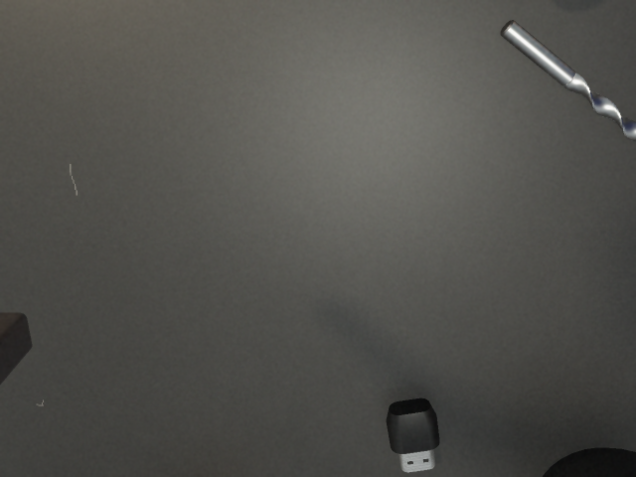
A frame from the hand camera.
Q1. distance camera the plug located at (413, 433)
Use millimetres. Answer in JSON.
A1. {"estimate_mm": 223}

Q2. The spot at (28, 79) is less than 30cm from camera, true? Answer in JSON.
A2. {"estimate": true}

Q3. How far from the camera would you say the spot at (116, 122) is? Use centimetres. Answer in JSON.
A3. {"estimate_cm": 18.6}

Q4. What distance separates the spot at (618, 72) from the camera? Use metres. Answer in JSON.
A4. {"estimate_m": 0.182}

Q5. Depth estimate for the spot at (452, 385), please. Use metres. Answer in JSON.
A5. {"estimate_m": 0.227}

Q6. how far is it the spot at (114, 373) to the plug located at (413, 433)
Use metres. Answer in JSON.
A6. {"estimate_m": 0.121}

